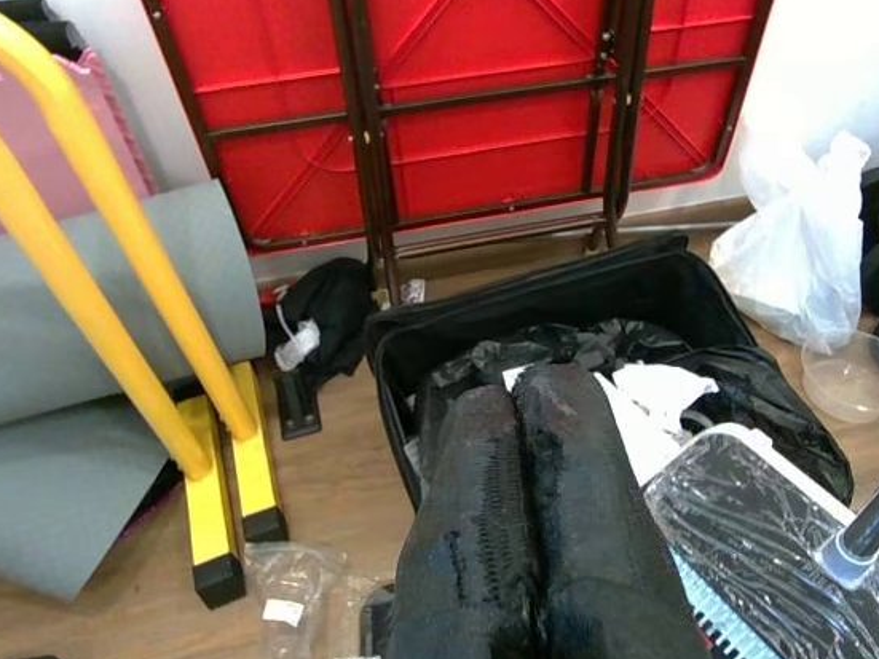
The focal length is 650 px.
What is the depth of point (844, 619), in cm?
40.1
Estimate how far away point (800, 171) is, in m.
1.105
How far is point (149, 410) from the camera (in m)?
0.838
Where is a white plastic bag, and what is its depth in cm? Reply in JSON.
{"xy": [788, 262], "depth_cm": 113.2}
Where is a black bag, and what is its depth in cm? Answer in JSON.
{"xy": [654, 283], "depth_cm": 93.5}
